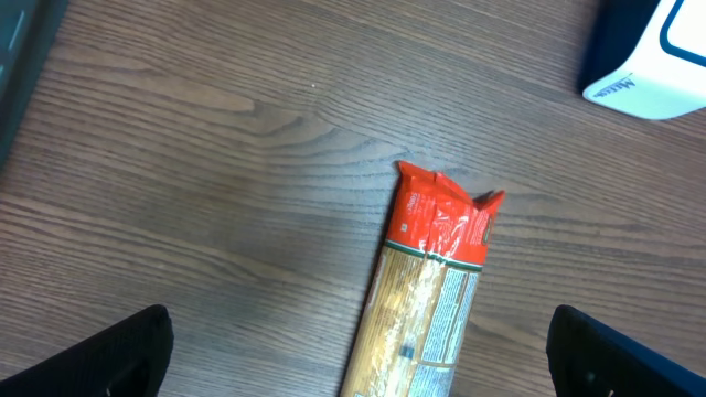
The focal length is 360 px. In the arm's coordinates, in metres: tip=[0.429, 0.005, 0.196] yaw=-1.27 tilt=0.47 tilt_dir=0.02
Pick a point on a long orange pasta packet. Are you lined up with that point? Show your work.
Long orange pasta packet: at (435, 249)
Going straight down, the gripper lands at: (318, 239)
Error right in the picture ~ 0.086 m
Error up in the picture ~ -0.005 m
Picture right, in the arm's axes = (cos(yaw), sin(yaw)) = (cos(-1.27), sin(-1.27)) = (0.296, -0.955)
Picture up, in the arm's axes = (-sin(yaw), cos(yaw)) = (0.955, 0.296)
Move = error right * picture right + error up * picture up = 0.086 * (0.296, -0.955) + (-0.005) * (0.955, 0.296) = (0.021, -0.084) m
New position = tip + move = (0.429, 0.005) + (0.021, -0.084) = (0.450, -0.079) m
Distance to move = sqrt(0.021**2 + (-0.084)**2) = 0.087 m
Lined up (within 0.02 m)? 0.087 >= 0.02, so no
